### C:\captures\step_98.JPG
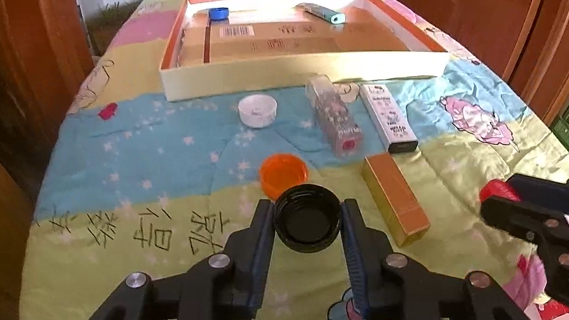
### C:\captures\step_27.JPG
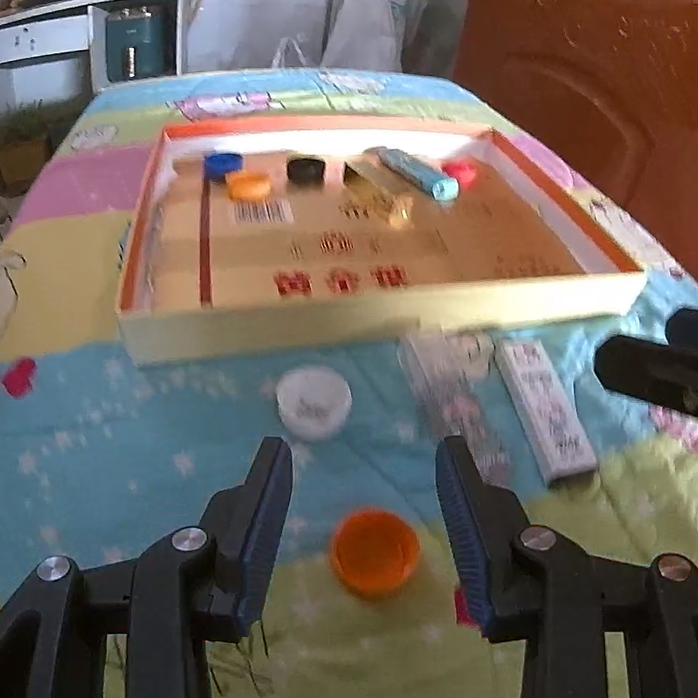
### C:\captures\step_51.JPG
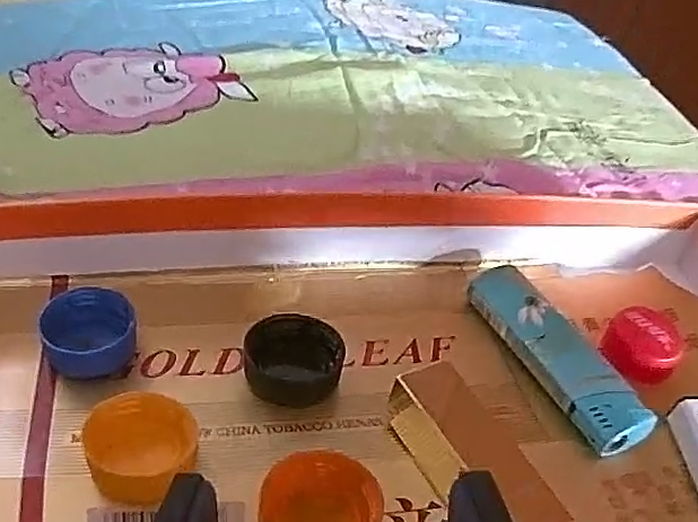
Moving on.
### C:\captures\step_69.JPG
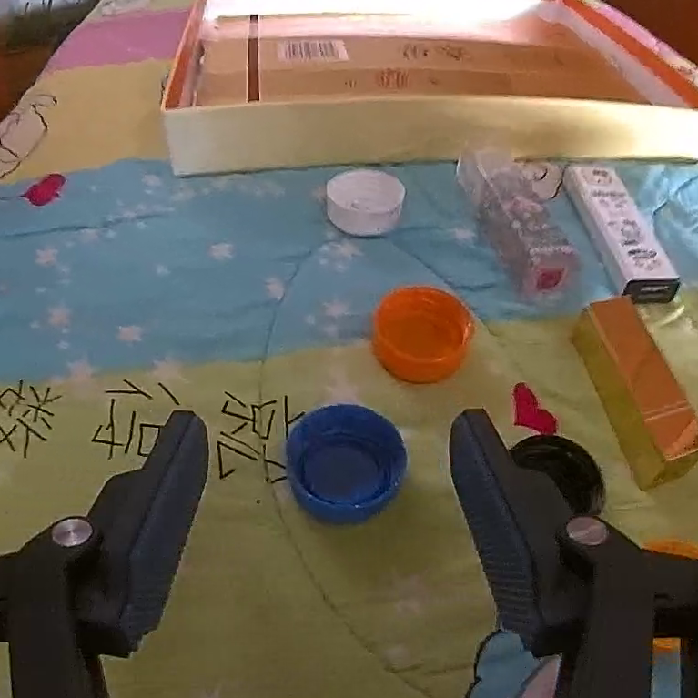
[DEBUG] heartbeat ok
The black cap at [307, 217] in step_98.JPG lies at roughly 5 inches from the camera.
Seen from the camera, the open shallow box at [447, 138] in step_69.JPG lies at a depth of 10 inches.
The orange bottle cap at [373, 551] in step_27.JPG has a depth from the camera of 6 inches.
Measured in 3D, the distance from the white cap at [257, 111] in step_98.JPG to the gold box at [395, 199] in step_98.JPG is 5 inches.
